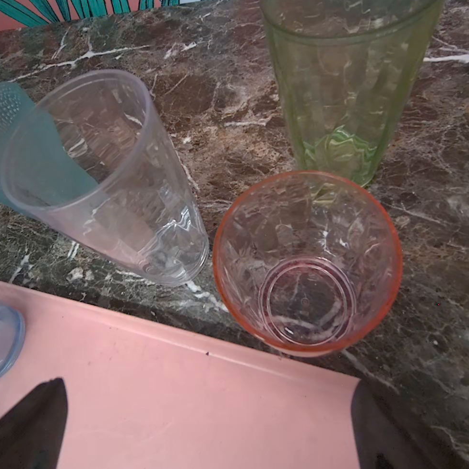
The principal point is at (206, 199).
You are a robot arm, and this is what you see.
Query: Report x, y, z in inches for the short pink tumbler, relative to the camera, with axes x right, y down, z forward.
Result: 2.9, 1.0, 9.1
